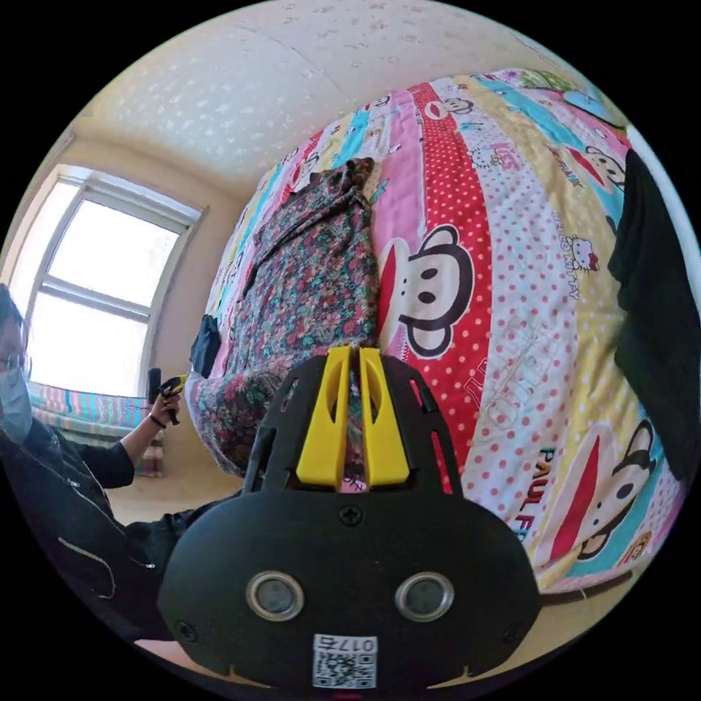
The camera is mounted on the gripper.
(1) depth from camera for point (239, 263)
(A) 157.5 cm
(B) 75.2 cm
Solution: B
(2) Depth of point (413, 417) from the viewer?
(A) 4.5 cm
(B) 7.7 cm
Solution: B
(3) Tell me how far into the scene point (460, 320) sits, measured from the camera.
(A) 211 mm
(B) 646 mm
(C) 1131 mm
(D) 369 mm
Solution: A
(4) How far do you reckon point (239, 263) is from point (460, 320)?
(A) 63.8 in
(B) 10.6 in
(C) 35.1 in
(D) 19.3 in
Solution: C
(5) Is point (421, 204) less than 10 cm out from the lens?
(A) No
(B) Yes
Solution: A
